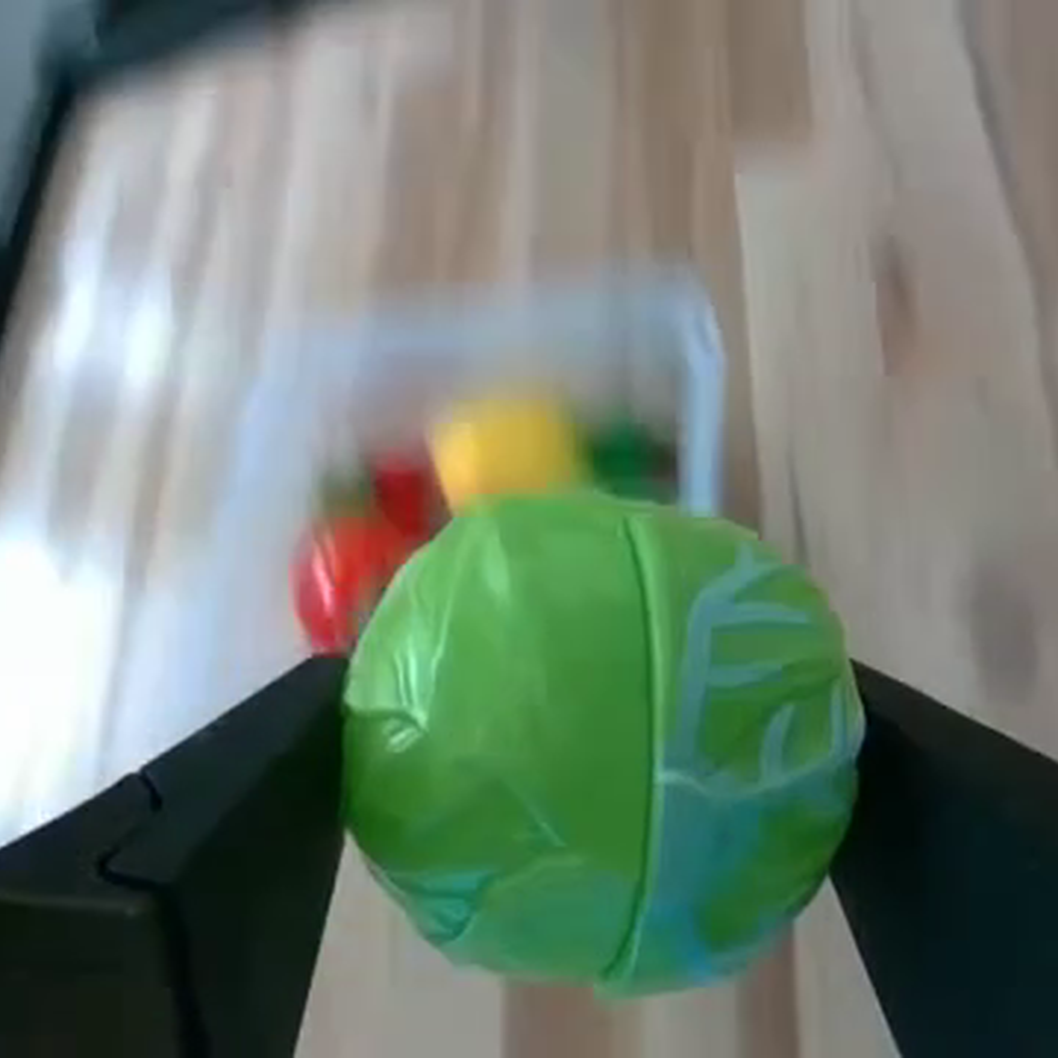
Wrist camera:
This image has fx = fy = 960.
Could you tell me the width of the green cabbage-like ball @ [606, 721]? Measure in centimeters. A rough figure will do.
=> 5 centimeters.
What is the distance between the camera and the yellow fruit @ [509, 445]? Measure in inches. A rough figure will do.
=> 12 inches.
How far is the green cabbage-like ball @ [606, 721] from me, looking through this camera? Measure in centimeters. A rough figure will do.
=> 8 centimeters.
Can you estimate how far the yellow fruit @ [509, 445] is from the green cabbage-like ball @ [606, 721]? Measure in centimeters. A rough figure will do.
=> 23 centimeters.
